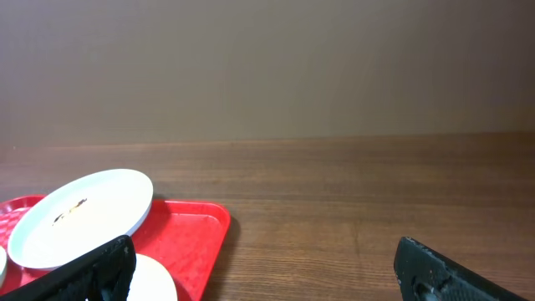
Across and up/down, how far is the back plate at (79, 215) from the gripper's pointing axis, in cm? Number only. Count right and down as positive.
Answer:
(-28.2, 18.8)
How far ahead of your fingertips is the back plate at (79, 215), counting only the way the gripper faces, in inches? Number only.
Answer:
10.0
